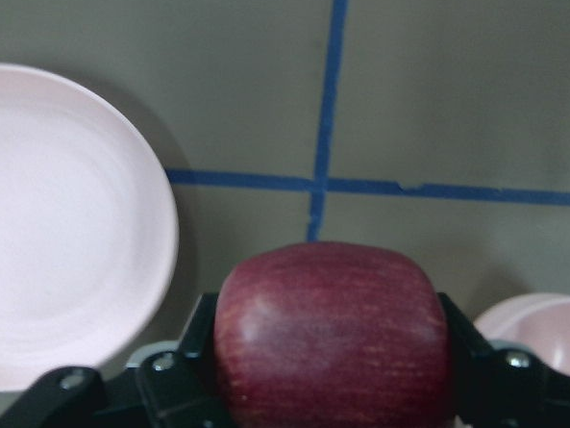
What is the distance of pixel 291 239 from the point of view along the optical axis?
0.302 m

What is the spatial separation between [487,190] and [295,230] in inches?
5.33

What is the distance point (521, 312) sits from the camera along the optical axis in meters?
0.268

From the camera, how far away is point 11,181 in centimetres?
27.6

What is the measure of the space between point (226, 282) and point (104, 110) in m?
0.157

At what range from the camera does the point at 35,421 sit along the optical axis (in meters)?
0.089

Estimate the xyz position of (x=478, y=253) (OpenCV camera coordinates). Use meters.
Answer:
(0.136, 0.028, 0.314)

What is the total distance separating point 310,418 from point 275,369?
0.016m

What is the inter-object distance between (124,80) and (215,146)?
0.069 meters

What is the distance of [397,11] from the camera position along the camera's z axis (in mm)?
284

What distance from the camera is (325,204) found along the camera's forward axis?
0.301 metres

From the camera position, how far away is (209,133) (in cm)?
28.7

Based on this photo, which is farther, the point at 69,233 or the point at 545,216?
the point at 545,216

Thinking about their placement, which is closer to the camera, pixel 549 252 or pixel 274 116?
pixel 274 116

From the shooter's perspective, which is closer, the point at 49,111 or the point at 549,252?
the point at 49,111

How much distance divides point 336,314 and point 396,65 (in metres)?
0.211

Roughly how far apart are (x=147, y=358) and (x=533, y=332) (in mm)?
282

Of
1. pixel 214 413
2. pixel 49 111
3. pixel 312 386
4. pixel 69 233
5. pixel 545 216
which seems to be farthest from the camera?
pixel 545 216

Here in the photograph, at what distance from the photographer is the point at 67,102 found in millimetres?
260

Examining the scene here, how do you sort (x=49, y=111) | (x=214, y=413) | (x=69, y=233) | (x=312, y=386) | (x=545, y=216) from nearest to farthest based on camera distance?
(x=214, y=413), (x=312, y=386), (x=49, y=111), (x=69, y=233), (x=545, y=216)

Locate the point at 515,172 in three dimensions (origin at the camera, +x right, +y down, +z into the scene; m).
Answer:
(0.159, -0.029, 0.307)

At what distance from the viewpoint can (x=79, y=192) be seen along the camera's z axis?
0.281m

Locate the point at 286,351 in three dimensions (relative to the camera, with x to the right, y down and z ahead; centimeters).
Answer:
(0.1, 3.8, 12.7)
